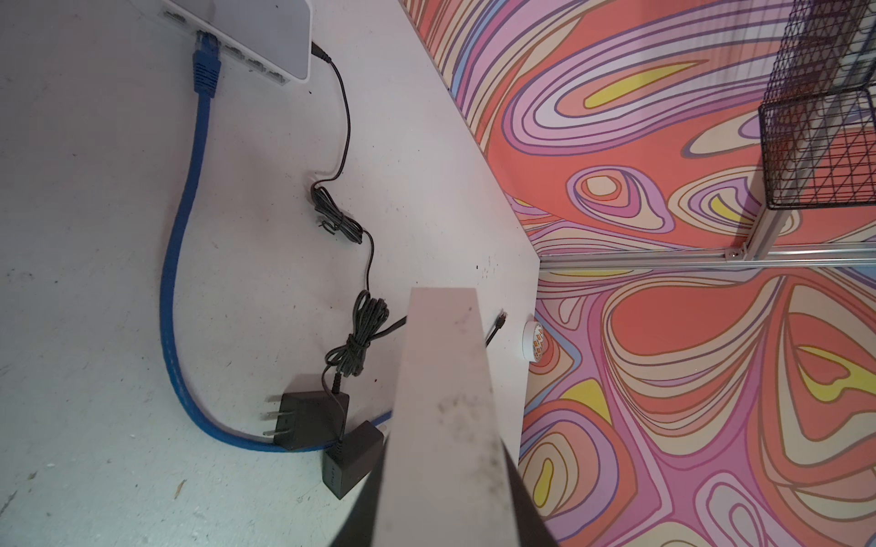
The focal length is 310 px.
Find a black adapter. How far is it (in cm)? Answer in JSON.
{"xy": [311, 418], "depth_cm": 24.0}
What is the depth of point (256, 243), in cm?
23.2
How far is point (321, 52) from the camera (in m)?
0.273
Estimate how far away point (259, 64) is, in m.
0.224
